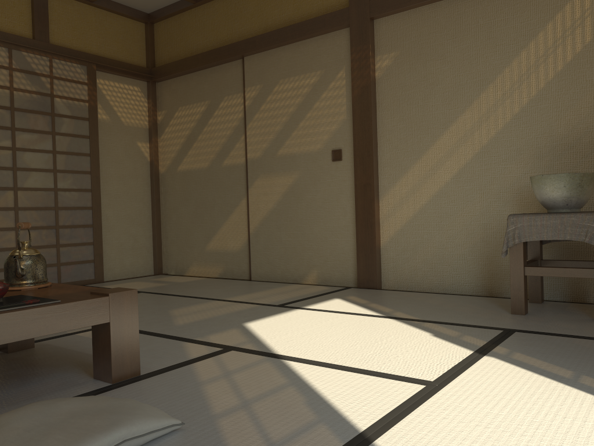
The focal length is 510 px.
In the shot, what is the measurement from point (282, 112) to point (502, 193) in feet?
7.10

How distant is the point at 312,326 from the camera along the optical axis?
2.90 m

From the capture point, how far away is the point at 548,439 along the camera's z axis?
4.56 feet

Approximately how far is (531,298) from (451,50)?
190 cm

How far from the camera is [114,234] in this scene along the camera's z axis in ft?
18.3

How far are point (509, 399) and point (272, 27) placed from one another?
414 centimetres

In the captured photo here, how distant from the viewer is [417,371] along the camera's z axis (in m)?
2.01

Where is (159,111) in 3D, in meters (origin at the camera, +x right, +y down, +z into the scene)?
(-1.60, -1.30, 5.98)

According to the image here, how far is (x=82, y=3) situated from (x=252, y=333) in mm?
4304

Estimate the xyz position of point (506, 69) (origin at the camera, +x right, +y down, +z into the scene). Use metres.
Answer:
(1.48, -1.09, 3.64)

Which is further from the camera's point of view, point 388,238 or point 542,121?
point 388,238

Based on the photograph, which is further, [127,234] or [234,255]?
[127,234]

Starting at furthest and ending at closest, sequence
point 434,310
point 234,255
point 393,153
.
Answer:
point 234,255, point 393,153, point 434,310

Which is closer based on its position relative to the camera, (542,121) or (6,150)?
(542,121)

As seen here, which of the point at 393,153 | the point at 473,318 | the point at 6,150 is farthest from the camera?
the point at 6,150

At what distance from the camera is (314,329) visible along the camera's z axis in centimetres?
282

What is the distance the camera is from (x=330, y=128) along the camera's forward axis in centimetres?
455

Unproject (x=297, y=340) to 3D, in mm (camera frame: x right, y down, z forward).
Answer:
(1, 588, 2590)

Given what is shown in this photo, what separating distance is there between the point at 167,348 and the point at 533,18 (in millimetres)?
3187

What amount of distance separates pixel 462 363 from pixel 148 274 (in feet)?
14.8

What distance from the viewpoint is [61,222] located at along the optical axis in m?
5.00

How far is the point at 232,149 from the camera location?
530cm

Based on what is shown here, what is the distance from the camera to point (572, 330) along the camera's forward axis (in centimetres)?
261
